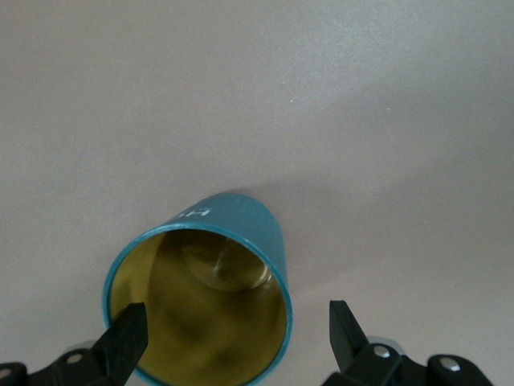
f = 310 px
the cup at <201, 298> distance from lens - 20.4 cm.
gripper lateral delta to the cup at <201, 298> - Left by 2.6 cm.
